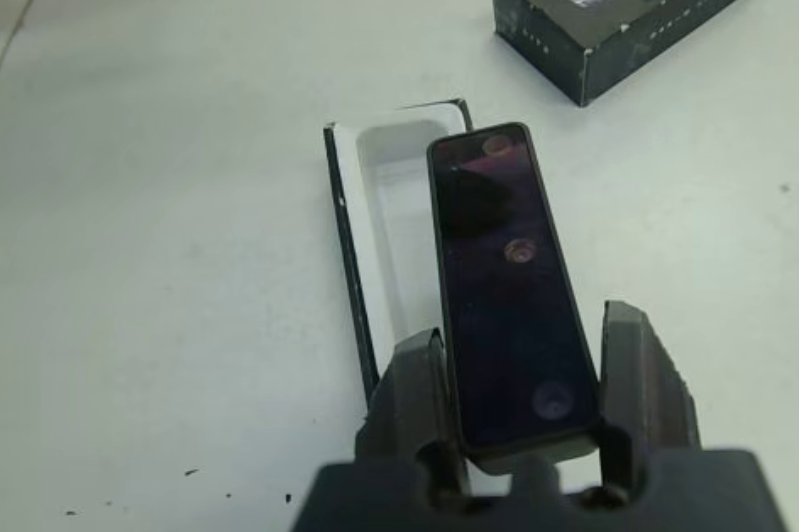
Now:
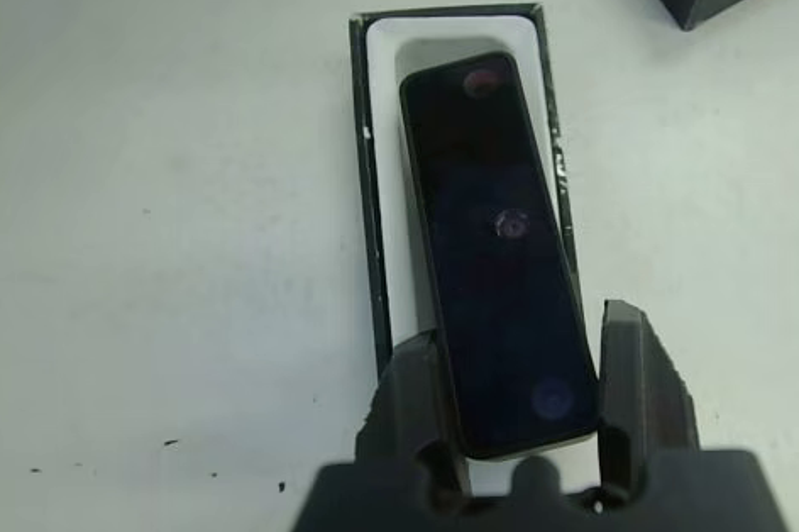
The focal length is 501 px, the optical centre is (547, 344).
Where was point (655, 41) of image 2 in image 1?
[558, 118]
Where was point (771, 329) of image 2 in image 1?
[688, 314]
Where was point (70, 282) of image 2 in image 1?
[103, 353]
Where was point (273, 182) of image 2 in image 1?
[269, 256]
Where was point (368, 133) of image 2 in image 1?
[342, 201]
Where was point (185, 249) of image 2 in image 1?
[199, 316]
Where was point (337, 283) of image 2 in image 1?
[326, 326]
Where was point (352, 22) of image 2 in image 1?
[326, 130]
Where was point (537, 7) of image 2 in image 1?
[461, 100]
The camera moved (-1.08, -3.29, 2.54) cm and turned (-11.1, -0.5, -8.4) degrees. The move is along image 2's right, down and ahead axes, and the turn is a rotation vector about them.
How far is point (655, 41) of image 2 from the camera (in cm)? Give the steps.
In image 1: (558, 118)
Lens distortion: small
Corrected for the turn = (558, 118) rotated by (11.1, 0.5, 8.4) degrees = (608, -6)
Disparity in x = 608 − 655 = -47 px
Pixels from centre = 608 − 547 = 61 px
Depth = (focal length × move right − pixels from centre × move ahead) / disparity = (501 × (-1.08) − 61 × 2.54) / (-47) = (-541.08 − 154.94) / (-47) = -696.02 / (-47) = 14.8 cm
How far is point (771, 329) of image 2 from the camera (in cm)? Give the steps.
In image 1: (688, 314)
Lens distortion: small
Corrected for the turn = (688, 314) rotated by (11.1, 0.5, 8.4) degrees = (707, 237)
Disparity in y = 237 − 329 = -92 px
Pixels from centre = 237 − 344 = -107 px
Depth = (focal length × move down − pixels from centre × move ahead) / disparity = (501 × (-3.29) − (-107) × 2.54) / (-92) = (-1648.29 − (-271.78)) / (-92) = -1376.51 / (-92) = 15.0 cm
